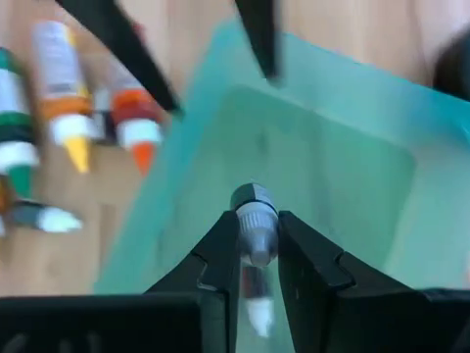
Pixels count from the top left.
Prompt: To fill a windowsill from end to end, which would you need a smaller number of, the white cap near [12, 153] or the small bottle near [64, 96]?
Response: the small bottle

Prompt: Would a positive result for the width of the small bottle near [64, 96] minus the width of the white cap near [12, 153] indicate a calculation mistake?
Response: no

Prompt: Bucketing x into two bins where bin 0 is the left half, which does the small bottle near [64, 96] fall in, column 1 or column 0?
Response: column 0

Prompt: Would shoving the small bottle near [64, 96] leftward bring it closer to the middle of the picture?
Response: no

